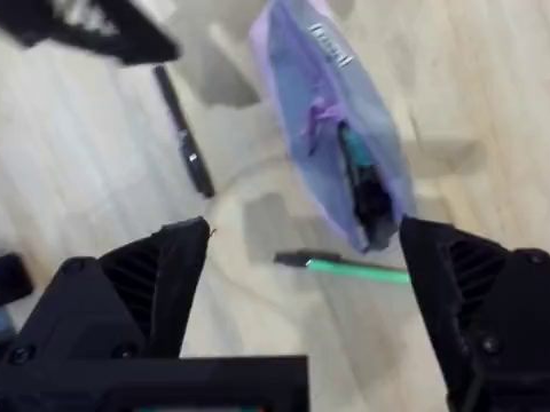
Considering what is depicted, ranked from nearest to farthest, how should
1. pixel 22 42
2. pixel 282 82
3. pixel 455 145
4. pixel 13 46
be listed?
pixel 22 42 < pixel 282 82 < pixel 455 145 < pixel 13 46

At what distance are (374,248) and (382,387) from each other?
0.532 ft

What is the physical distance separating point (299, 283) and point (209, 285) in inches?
3.57

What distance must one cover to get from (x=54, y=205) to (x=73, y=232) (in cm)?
3.3

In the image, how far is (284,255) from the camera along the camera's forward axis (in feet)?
1.337

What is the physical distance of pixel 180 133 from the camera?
0.399 meters

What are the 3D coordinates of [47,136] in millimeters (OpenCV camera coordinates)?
(-219, -67, 419)

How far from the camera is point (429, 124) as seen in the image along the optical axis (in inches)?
14.75

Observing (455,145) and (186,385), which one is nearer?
(186,385)

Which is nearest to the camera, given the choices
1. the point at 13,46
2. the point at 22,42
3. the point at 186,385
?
the point at 186,385

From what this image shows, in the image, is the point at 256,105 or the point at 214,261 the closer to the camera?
the point at 256,105

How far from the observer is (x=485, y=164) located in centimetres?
37.5

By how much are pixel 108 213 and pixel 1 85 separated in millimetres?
157

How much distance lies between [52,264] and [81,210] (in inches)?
2.67

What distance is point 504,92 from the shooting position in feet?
1.189

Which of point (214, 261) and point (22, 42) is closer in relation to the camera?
point (22, 42)

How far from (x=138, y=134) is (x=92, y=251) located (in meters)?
0.128

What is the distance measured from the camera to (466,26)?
14.07 inches

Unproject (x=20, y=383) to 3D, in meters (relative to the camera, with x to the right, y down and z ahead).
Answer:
(-0.057, 0.040, 0.099)

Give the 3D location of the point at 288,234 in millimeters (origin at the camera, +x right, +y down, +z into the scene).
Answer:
(13, 27, 407)

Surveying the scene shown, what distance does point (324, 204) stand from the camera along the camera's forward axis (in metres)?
0.379

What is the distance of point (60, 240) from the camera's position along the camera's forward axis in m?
0.435

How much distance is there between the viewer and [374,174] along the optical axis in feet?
1.176
